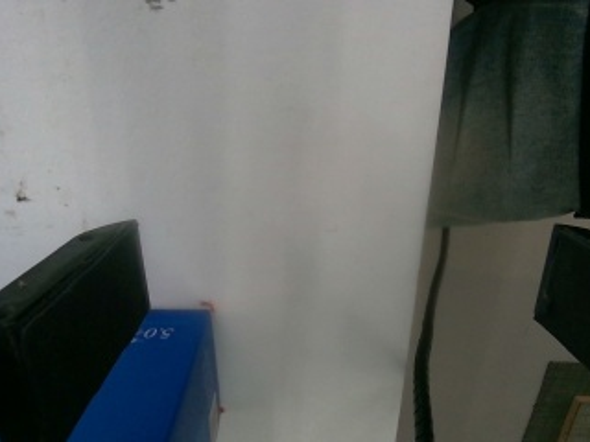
need distance the point at column 235, row 345 to the point at column 305, row 50
Give it in millimetres. Roughly is fine. Use a full sentence. The point at column 235, row 345 and the point at column 305, row 50 sit about 203 mm from each other.
Tell me the distance from the viewpoint to the point at column 305, row 50. Give it in millimetres. Roughly is fine. Use a full sentence. The point at column 305, row 50 is at a depth of 223 mm.
Are the camera and the point at column 179, row 183 more than 400 mm apart? Yes or no? no
Can you tell me which is farther away, the point at column 177, row 275 or the point at column 229, row 85? Use a full sentence. Ranking the point at column 177, row 275 and the point at column 229, row 85 by depth, the farther comes out as the point at column 177, row 275.
I need to know which is nearer the camera, the point at column 235, row 345 or the point at column 430, row 146. Use a full sentence. The point at column 235, row 345 and the point at column 430, row 146 differ in depth, and the closer of them is the point at column 430, row 146.
